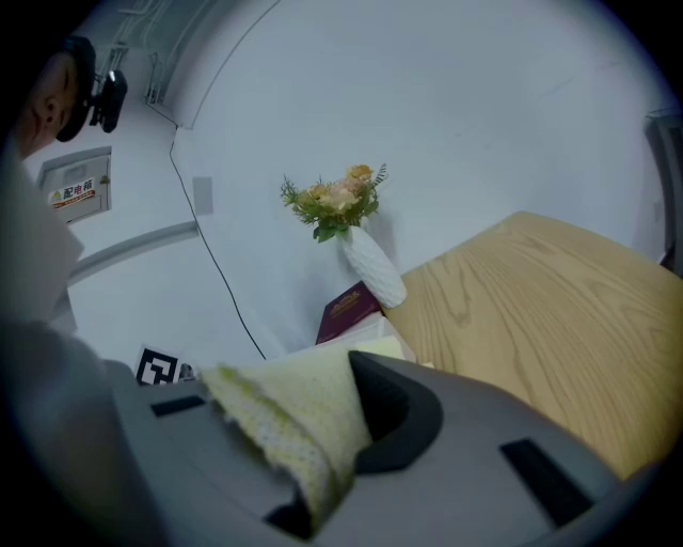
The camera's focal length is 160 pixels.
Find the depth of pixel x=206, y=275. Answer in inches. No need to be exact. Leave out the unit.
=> 23
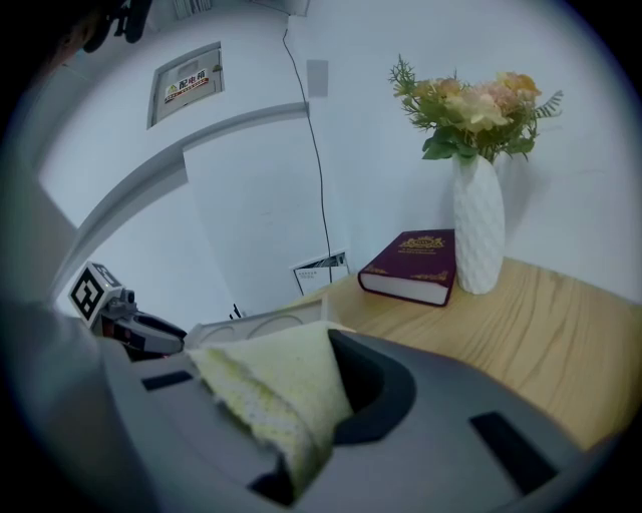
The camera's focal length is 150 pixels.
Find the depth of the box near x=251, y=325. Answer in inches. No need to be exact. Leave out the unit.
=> 7
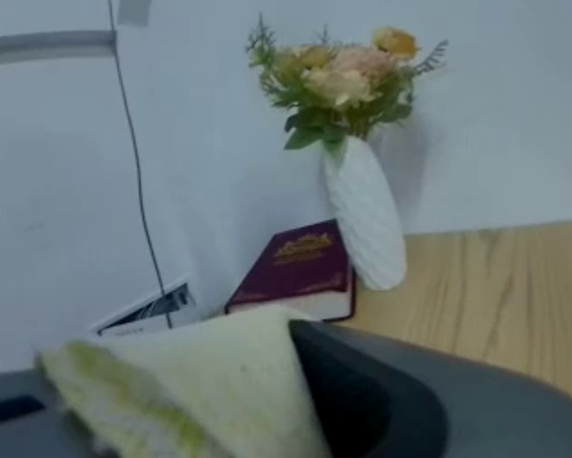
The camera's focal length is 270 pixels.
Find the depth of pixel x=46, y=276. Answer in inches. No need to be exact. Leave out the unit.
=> 22
